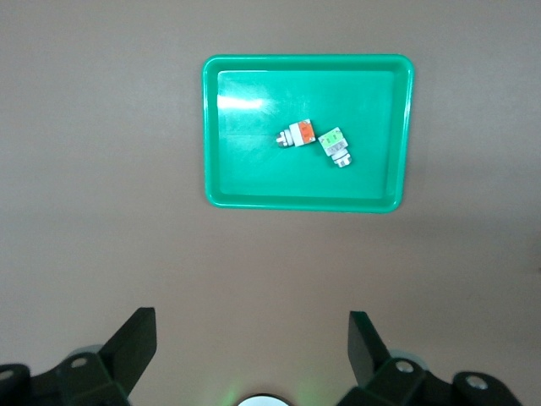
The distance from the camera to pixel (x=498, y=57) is 0.513 m.
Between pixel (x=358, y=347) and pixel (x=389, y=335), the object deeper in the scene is pixel (x=389, y=335).
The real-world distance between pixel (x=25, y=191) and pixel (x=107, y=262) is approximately 0.206 m.
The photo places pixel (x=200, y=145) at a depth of 0.583 m.
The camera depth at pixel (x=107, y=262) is 0.651 m.
